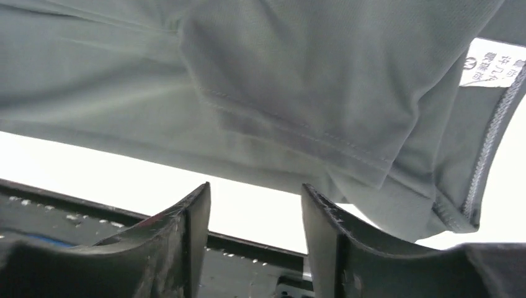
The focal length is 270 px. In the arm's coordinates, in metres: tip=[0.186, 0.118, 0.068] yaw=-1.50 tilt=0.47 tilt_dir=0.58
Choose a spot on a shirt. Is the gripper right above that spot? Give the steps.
Shirt: pixel (279, 80)
Where the gripper would land: (276, 144)
Gap right in the image ≈ 0.001 m
Gap up in the image ≈ 0.047 m
Image right, in the arm's axes = (cos(yaw), sin(yaw)) = (cos(-1.50), sin(-1.50)) = (0.071, -0.997)
Image up, in the arm's axes = (-sin(yaw), cos(yaw)) = (0.997, 0.071)
Move = gap right × image right + gap up × image up = 0.001 × (0.071, -0.997) + 0.047 × (0.997, 0.071) = (0.047, 0.002) m
New position = tip + move = (0.186, 0.118) + (0.047, 0.002) = (0.233, 0.120) m
Distance to move = √(0.047² + 0.002²) = 0.047 m
Lined up (within 0.02 m)? 0.047 ≥ 0.02, so no
